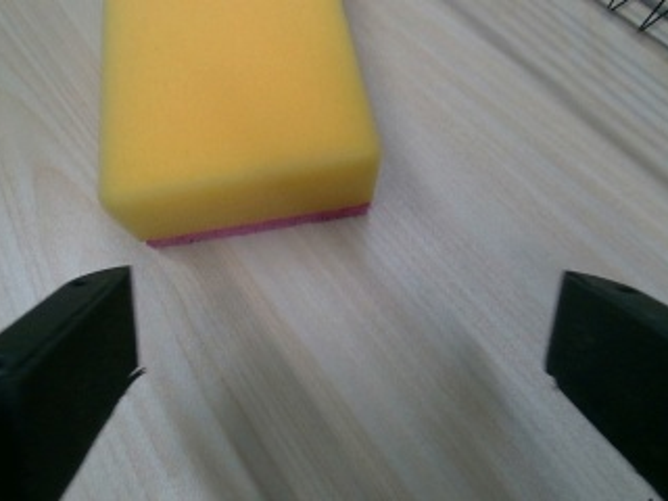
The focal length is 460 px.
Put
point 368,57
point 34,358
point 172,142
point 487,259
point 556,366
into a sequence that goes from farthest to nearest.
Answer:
point 368,57, point 487,259, point 172,142, point 556,366, point 34,358

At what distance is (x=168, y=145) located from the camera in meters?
0.109

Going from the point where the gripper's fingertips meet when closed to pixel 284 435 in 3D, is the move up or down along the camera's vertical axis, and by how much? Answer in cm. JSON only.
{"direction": "down", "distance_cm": 4.1}

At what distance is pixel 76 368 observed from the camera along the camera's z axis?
0.063 metres

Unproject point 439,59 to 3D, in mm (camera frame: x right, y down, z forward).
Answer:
(35, -65, 156)

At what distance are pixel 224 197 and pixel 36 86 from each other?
10.3cm

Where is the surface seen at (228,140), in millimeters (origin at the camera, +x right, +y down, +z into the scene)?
(-26, -27, 110)

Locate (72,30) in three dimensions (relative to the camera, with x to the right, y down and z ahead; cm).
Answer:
(-10.0, -8.4, 16.5)

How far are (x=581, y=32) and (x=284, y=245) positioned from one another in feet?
0.406

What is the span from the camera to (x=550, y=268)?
132 millimetres

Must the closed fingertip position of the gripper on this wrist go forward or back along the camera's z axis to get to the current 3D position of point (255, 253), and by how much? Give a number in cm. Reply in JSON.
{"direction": "forward", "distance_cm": 2.1}

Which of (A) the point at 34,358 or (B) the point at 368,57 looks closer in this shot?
(A) the point at 34,358

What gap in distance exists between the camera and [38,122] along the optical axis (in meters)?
0.151

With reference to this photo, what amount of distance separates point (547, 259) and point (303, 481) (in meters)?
0.089

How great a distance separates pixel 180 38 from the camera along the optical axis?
120 millimetres

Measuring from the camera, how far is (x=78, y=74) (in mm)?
158

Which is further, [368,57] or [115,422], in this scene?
[368,57]

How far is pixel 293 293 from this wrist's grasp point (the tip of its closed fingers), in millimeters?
21

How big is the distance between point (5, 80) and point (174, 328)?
0.119 metres

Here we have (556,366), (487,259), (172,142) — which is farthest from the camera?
(487,259)

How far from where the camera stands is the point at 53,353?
0.191 feet

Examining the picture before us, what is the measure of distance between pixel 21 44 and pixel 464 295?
7.21 inches

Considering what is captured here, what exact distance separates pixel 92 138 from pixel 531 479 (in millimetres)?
164

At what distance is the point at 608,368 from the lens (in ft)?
0.255

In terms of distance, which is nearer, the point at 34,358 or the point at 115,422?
the point at 34,358

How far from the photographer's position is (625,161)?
0.468ft

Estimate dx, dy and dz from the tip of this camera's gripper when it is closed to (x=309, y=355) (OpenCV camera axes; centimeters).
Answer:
(-0.6, 2.2, 1.1)
